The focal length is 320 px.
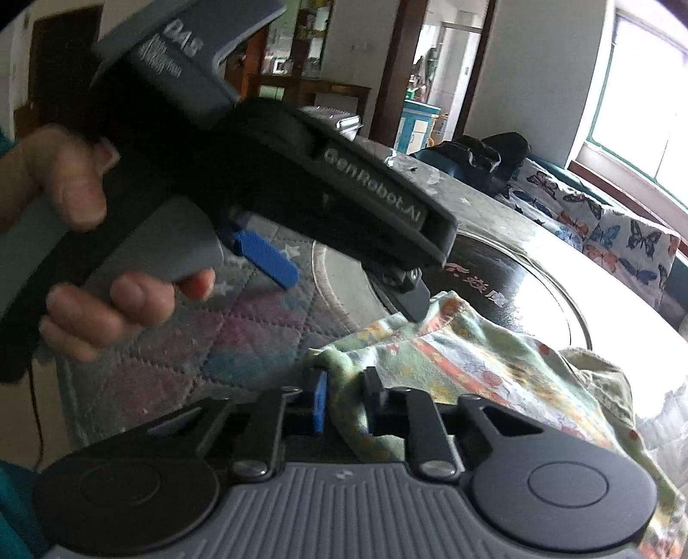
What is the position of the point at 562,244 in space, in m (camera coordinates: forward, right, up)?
(0.480, 0.401, 0.099)

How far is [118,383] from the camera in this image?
0.478 feet

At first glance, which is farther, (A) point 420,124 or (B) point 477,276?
(A) point 420,124

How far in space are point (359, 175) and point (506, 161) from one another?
6.362 feet

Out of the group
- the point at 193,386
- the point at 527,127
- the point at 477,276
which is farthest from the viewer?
the point at 527,127

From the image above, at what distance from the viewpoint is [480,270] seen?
32.6cm

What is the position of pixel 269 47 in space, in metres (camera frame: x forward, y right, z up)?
(3.467, -1.064, 3.600)

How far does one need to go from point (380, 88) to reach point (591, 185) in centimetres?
184.1

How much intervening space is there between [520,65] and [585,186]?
0.91 m

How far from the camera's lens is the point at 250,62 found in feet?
11.46

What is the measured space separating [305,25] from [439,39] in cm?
174.6

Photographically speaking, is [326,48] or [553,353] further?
[326,48]

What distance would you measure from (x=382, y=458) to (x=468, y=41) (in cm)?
472.9

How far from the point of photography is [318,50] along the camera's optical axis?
2706 millimetres

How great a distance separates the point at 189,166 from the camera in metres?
0.09

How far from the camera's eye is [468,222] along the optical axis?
0.42 metres

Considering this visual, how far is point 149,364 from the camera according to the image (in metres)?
0.16

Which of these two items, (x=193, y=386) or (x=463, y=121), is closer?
(x=193, y=386)

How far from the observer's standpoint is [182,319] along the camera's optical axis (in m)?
0.19

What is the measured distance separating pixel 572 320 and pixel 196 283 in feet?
1.14

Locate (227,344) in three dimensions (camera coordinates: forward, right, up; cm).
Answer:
(18.7, -7.1, -2.8)

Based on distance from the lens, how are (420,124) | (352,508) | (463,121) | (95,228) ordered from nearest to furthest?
(352,508)
(95,228)
(463,121)
(420,124)

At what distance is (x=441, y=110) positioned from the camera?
3302 mm
